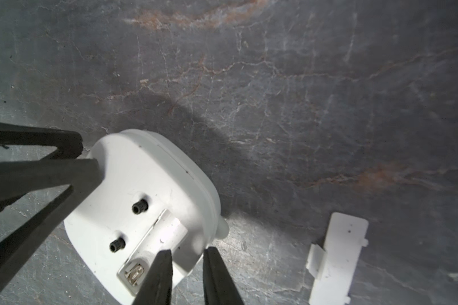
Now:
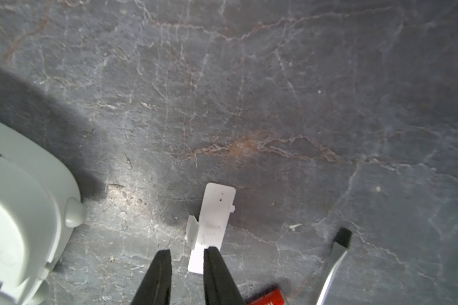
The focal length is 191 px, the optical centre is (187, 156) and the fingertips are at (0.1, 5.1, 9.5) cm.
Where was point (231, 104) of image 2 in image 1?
[360, 136]
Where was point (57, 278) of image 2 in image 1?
[180, 286]
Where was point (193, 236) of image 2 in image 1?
[319, 267]
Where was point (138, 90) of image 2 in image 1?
[264, 128]
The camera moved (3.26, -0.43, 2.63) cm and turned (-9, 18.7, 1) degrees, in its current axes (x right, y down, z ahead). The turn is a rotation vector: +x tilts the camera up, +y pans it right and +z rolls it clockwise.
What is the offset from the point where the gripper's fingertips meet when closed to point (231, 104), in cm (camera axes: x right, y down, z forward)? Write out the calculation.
Same point in image 1: (360, 136)
Lens distortion: small
With the camera's turn undone = (360, 136) rotated by (9, -18.7, -1) degrees = (272, 110)
Parallax in x = 272 - 231 = 41 px
Pixels from centre = 272 - 187 = 85 px
Depth = (focal length * move right - pixels from centre * move ahead) / parallax = (191 * 3.26 - 85 * 2.63) / 41 = (622.66 - 223.55) / 41 = 399.11 / 41 = 9.7 cm
Right of the camera ~ 2.3 cm
Down from the camera ~ -2.5 cm
From the fingertips = (right, down, depth) - fingertips = (2.3, -2.5, 9.7) - (0.1, 5.1, 9.5) = (2.2, -7.6, 0.2) cm
Between the fingers? no
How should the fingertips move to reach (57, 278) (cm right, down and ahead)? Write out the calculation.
Same point in image 1: (180, 286)
Lens distortion: small
With the camera's turn undone = (180, 286) rotated by (9, -18.7, -1) degrees = (120, 253)
Parallax in x = 120 - 57 = 63 px
Pixels from centre = 120 - 187 = -67 px
Depth = (focal length * move right - pixels from centre * move ahead) / parallax = (191 * 3.26 - (-67) * 2.63) / 63 = (622.66 - (-176.21)) / 63 = 798.87 / 63 = 12.7 cm
Right of the camera ~ -8.7 cm
Down from the camera ~ 7.6 cm
From the fingertips = (right, down, depth) - fingertips = (-8.7, 7.6, 12.7) - (0.1, 5.1, 9.5) = (-8.8, 2.5, 3.2) cm
Between the fingers? no
